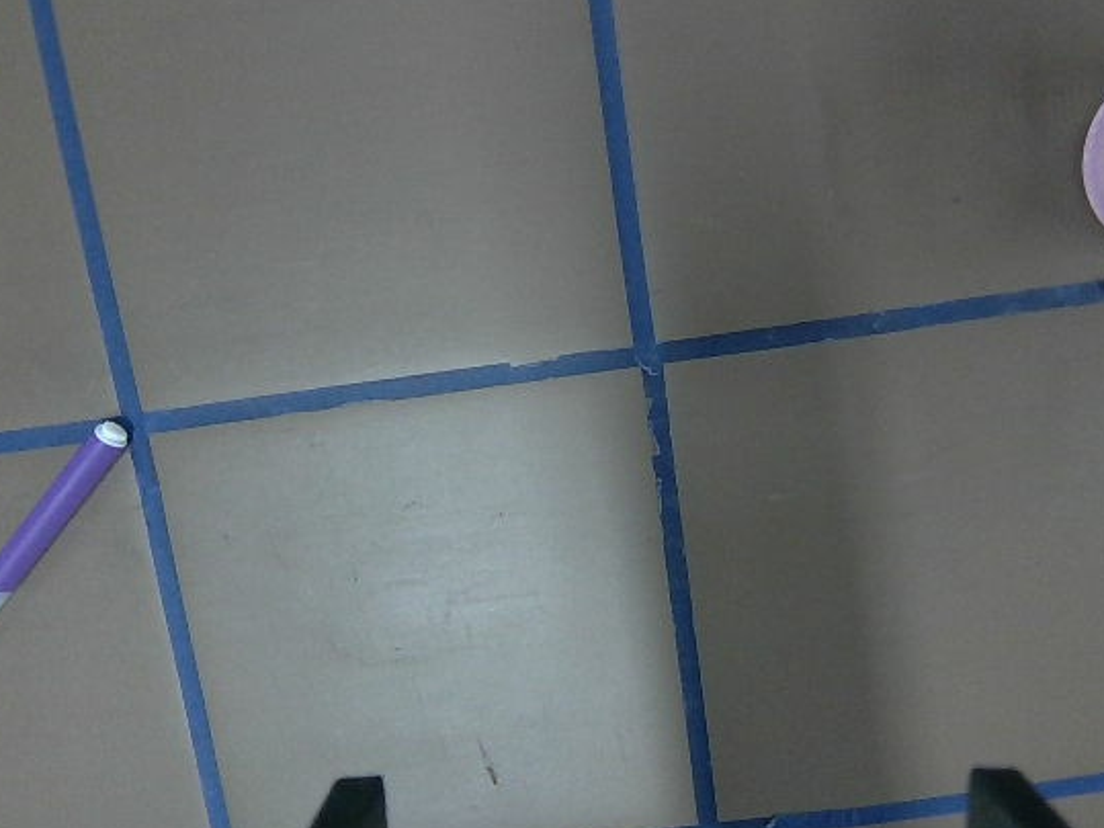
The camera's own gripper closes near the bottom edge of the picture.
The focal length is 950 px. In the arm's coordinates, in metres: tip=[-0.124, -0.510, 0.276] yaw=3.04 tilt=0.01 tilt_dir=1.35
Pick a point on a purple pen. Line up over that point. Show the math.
Purple pen: at (89, 466)
Where the gripper would land: (629, 496)
Error right in the image ≈ -0.244 m
Error up in the image ≈ 0.021 m
Image right, in the arm's axes = (cos(yaw), sin(yaw)) = (cos(3.04), sin(3.04)) = (-0.995, 0.101)
Image up, in the arm's axes = (-sin(yaw), cos(yaw)) = (-0.101, -0.995)
Move = error right × image right + error up × image up = -0.244 × (-0.995, 0.101) + 0.021 × (-0.101, -0.995) = (0.241, -0.046) m
Goal = tip + move = (-0.124, -0.510) + (0.241, -0.046) = (0.117, -0.556) m
Length of the move = √(0.241² + (-0.046)²) = 0.245 m
Lined up to begin with (within 0.02 m)? 0.245 ≥ 0.02, so no
